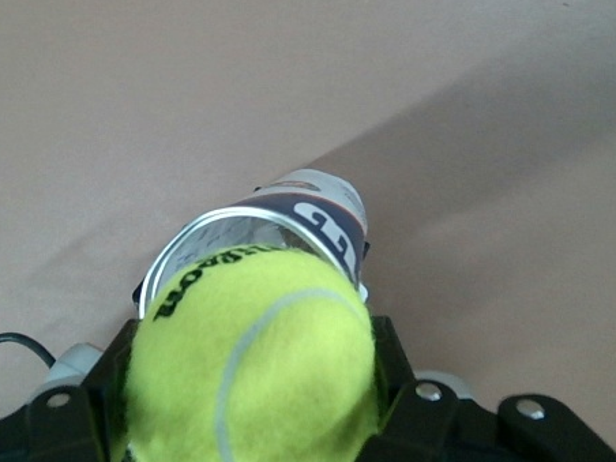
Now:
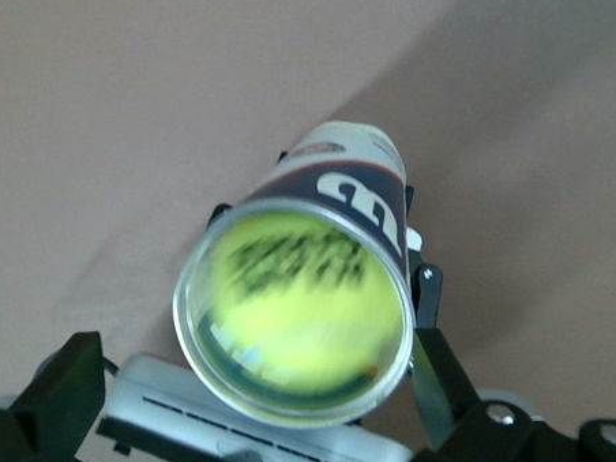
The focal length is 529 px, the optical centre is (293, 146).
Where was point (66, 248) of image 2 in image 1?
[40, 228]
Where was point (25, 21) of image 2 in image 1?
[63, 8]
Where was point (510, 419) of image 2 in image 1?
on the gripper
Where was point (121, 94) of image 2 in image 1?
[135, 100]
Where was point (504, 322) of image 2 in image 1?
hidden
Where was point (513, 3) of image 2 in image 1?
[511, 115]
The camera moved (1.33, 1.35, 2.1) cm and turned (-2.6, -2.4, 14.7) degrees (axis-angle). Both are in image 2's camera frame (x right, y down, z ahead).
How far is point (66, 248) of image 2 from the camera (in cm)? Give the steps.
Match in image 1: (40, 228)
Lens distortion: small
Without the rotation = (40, 228) rotated by (2.6, 2.4, -14.7) degrees = (94, 260)
Disparity in x = 94 - 66 = 28 px
Pixels from centre = 94 - 293 = -199 px
Depth = (focal length · move right - pixels from centre · move ahead) / disparity = (529 · 1.33 - (-199) · 2.1) / 28 = (703.57 - (-417.9)) / 28 = 1121.47 / 28 = 40.1 cm
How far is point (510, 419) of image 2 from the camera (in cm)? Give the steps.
Match in image 1: it moves with the camera, so can't triangulate
Depth by eye ≈ 10.1 cm
